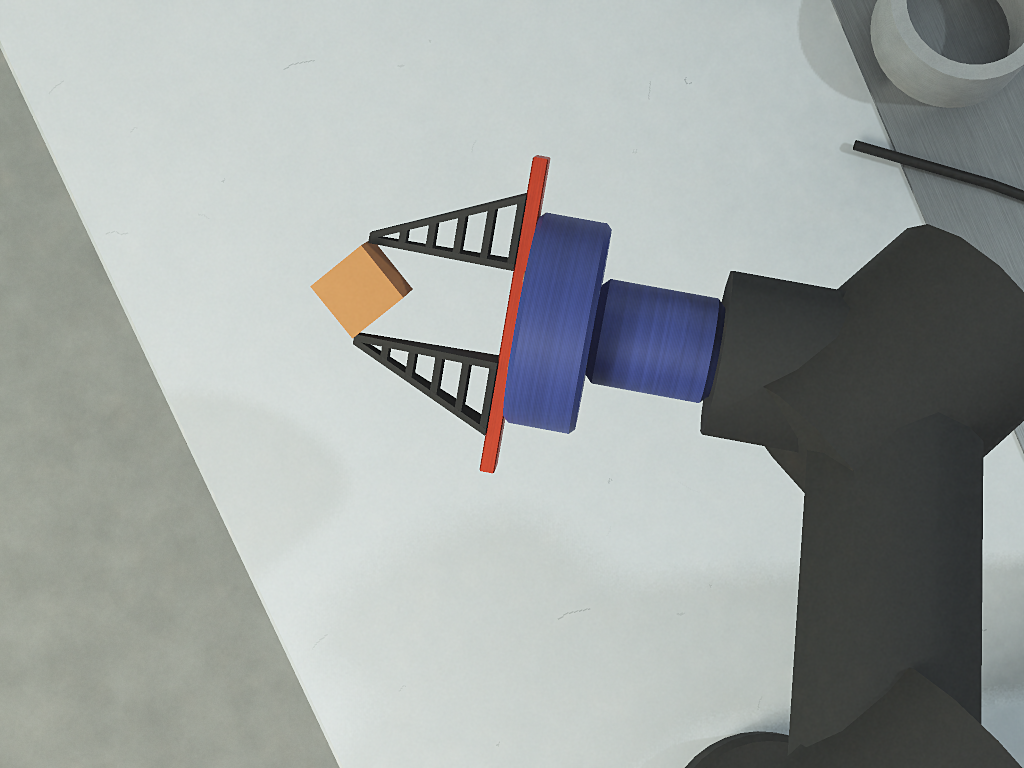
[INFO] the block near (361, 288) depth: 63.0 centimetres
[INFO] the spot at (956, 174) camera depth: 97.2 centimetres
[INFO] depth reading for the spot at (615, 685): 92.4 centimetres
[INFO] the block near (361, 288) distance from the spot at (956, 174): 47.7 centimetres
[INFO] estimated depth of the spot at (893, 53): 96.2 centimetres
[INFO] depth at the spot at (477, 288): 96.0 centimetres
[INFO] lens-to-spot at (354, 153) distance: 97.2 centimetres
